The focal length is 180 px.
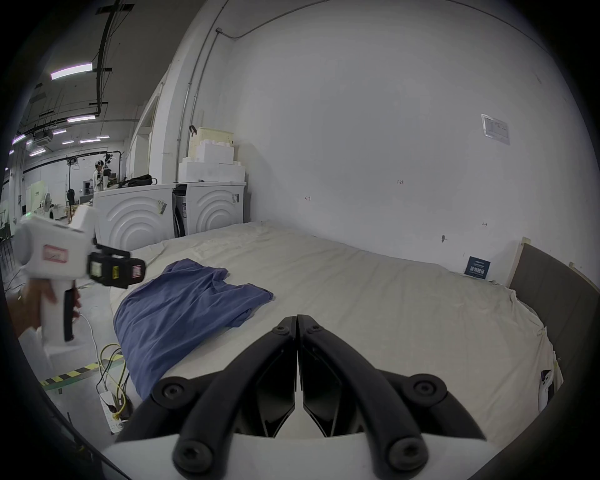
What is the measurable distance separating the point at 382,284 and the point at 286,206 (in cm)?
101.2

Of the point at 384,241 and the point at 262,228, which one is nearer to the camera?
the point at 384,241

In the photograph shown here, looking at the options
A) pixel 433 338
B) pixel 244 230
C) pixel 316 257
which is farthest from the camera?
pixel 244 230

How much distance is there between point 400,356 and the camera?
1.042 feet

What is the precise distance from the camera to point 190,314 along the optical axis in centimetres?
37.9

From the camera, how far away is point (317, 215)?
4.262ft

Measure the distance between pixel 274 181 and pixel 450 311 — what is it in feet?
4.820

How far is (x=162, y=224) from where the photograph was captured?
0.930 meters

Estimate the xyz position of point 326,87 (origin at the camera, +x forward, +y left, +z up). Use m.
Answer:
(1.010, -0.195, 1.162)

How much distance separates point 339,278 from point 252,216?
1.242 meters

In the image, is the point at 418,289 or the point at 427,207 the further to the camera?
the point at 427,207

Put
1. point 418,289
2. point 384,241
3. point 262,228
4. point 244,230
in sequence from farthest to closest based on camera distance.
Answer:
1. point 262,228
2. point 244,230
3. point 384,241
4. point 418,289

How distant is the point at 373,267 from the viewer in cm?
81.1

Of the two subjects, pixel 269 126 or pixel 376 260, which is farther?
pixel 269 126

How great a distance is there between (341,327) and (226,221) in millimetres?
1275

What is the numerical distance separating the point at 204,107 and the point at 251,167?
3.799 feet

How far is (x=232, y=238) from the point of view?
1002 millimetres

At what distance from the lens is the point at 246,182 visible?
1.647 meters

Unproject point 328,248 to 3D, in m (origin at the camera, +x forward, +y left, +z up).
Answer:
(1.019, -0.163, -0.046)

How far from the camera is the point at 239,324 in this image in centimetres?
39.8

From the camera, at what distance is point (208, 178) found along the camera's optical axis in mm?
1197

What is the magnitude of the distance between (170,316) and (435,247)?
1.299 meters

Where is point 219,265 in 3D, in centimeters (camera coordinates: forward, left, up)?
(67.2, 32.7, -10.3)
